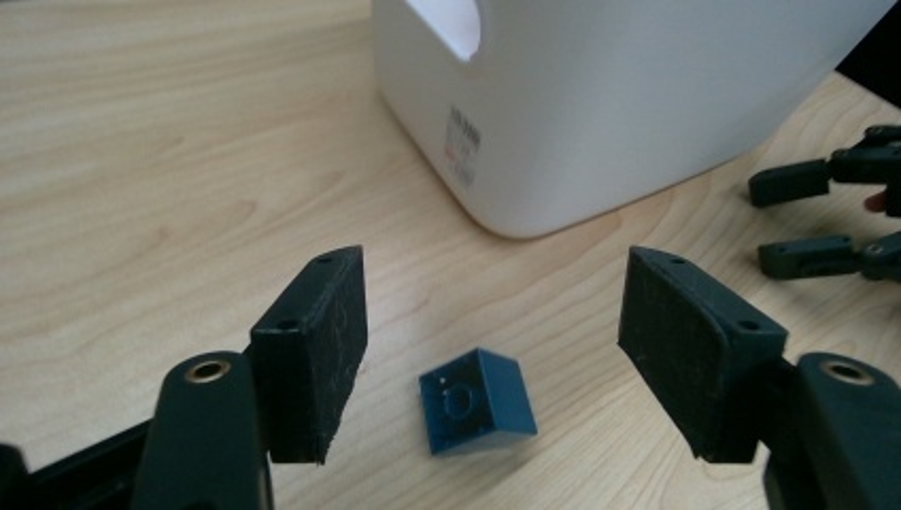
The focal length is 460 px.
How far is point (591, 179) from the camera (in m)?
0.216
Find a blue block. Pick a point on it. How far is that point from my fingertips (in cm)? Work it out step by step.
Where the fingertips would meet: pixel (490, 286), depth ≈ 11.4 cm
Blue block: pixel (477, 409), depth ≈ 17.1 cm
Forward = object depth - fingertip depth = 17.1 - 11.4 = 5.7 cm
Right of the fingertips ≈ 0.0 cm
Down from the fingertips ≈ 5.0 cm
Straight-line distance = √(forward² + right² + down²) = √(5.7² + 0.0² + 5.0²) = 7.6 cm
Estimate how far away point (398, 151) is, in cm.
27.8
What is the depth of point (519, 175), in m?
0.200
